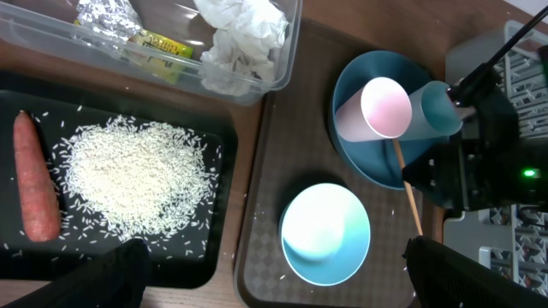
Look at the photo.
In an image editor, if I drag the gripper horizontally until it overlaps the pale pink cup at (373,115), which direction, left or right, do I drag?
Right
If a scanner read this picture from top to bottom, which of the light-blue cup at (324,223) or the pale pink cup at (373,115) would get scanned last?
The light-blue cup
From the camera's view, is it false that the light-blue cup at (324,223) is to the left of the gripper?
Yes
